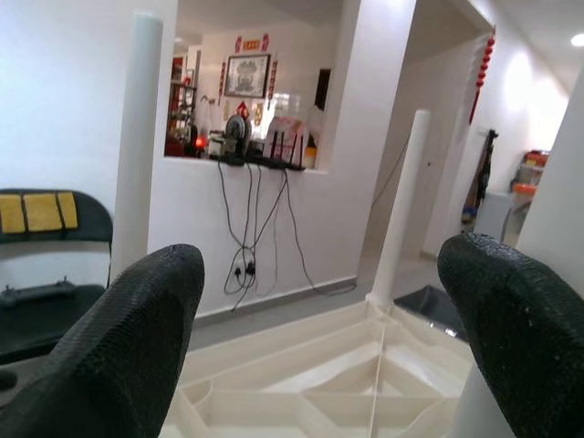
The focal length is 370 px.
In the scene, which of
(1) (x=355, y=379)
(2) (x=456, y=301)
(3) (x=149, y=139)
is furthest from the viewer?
(1) (x=355, y=379)

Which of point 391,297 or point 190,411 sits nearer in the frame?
point 190,411

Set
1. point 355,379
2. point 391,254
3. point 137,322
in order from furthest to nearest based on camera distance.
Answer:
point 391,254
point 355,379
point 137,322

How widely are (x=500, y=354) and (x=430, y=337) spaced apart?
1.987ft

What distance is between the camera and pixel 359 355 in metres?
0.55

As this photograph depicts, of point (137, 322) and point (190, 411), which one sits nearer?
point (137, 322)

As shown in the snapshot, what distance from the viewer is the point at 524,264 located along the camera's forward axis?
7.4 centimetres

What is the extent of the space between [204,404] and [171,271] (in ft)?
1.18

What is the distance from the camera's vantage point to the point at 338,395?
0.43 metres

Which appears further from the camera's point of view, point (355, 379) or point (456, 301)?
point (355, 379)

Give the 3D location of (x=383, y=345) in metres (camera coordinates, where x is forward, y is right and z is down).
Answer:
(0.582, 0.136, 0.204)

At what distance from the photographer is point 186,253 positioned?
0.09 metres

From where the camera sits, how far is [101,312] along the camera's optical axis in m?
0.06

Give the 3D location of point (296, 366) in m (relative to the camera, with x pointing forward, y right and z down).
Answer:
(0.489, -0.001, 0.199)

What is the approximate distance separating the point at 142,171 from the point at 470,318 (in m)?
0.32

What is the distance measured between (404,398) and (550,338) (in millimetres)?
438

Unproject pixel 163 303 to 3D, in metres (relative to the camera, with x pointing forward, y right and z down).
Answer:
(0.073, -0.027, 0.017)

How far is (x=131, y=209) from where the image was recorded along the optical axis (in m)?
0.35

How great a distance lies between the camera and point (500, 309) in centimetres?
7.4

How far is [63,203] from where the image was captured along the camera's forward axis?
1.20 meters

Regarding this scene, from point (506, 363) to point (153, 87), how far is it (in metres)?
0.34

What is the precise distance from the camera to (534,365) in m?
0.07

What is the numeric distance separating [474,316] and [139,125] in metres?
0.32
